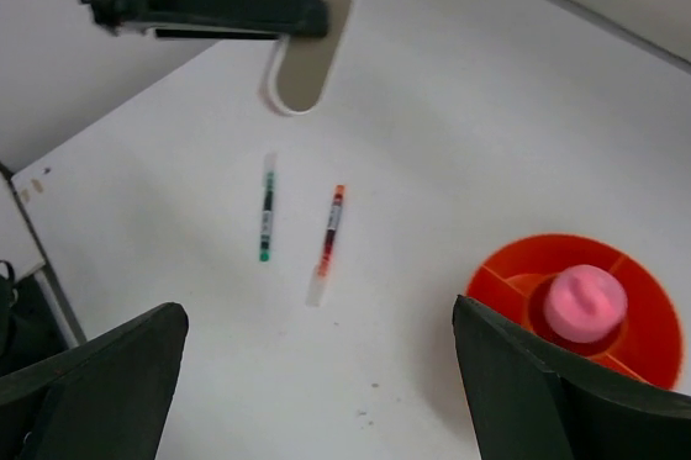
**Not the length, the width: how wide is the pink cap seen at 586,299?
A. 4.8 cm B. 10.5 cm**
A

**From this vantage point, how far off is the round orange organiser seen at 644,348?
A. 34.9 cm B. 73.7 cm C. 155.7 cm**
A

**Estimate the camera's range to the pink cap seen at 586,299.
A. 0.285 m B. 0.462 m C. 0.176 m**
A

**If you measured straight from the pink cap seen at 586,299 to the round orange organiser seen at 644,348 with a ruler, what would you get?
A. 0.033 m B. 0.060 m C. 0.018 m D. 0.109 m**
D

